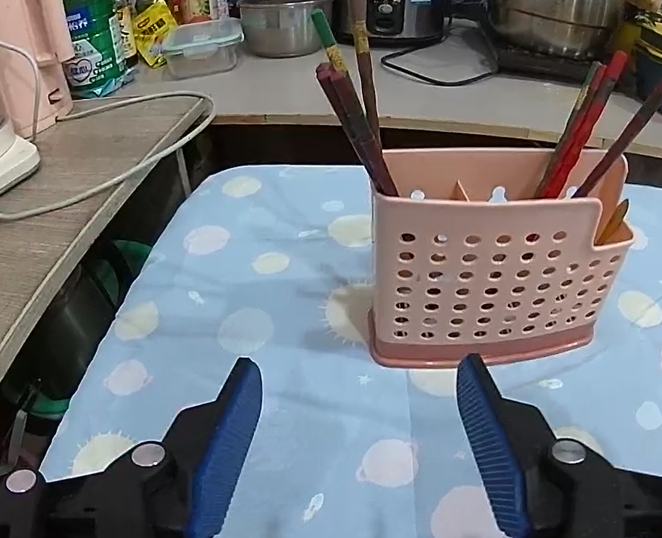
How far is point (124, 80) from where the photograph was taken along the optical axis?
0.740 m

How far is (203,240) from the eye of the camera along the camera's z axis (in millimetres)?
459

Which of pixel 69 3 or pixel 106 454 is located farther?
pixel 69 3

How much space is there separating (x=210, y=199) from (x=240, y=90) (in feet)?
0.824

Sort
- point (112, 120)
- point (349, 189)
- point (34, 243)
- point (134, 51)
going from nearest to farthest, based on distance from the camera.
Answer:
point (34, 243)
point (349, 189)
point (112, 120)
point (134, 51)

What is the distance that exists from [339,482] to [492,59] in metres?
0.804

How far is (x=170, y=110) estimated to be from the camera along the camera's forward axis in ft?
1.854

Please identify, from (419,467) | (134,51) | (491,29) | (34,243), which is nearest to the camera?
(419,467)

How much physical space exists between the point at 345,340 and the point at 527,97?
520 millimetres

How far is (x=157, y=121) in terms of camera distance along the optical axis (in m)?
0.541

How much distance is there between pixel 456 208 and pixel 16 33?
61.1 centimetres

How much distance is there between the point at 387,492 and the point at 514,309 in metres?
0.148

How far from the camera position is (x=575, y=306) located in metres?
0.306

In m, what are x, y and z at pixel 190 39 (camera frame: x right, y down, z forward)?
(-0.254, -0.400, 0.708)

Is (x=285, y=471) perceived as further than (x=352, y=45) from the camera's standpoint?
No

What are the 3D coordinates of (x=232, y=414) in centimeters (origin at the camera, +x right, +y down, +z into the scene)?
(-2.2, 3.3, 9.8)

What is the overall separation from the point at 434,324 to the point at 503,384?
0.073 m

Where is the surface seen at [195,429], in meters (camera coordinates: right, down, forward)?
(-0.029, 0.034, 0.089)

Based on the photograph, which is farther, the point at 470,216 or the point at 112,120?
the point at 112,120

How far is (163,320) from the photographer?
1.248 feet

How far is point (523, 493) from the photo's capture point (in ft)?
0.222

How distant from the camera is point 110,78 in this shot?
2.294ft

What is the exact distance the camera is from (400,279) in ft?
0.930
